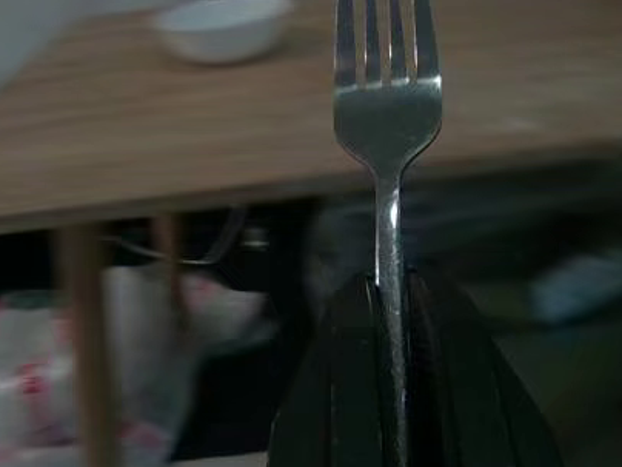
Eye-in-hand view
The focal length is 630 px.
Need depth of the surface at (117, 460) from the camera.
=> 0.65 meters
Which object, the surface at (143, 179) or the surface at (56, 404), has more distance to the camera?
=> The surface at (56, 404)
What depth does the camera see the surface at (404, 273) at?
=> 0.10 meters
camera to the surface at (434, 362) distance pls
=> 0.08 meters
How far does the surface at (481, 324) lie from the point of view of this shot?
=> 0.09 meters
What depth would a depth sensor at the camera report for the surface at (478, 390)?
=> 0.08 meters
